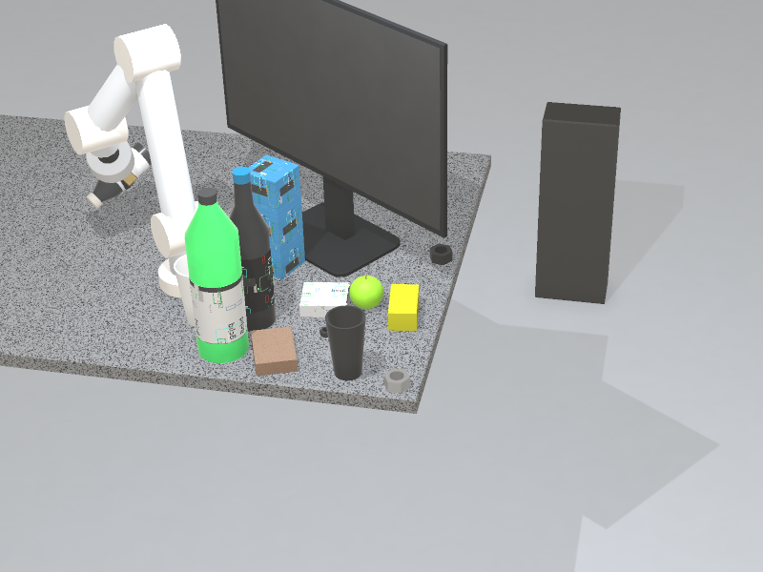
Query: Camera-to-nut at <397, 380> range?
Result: About 242cm.
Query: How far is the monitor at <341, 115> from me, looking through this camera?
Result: About 263cm.
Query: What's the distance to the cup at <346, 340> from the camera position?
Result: About 240cm.
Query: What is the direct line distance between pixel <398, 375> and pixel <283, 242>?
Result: About 38cm.
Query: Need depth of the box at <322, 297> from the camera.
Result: About 261cm.
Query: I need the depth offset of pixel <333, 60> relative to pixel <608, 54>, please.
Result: About -293cm.
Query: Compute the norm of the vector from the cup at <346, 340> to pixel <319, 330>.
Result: About 17cm.
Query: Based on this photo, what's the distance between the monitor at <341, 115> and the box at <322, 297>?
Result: About 33cm.
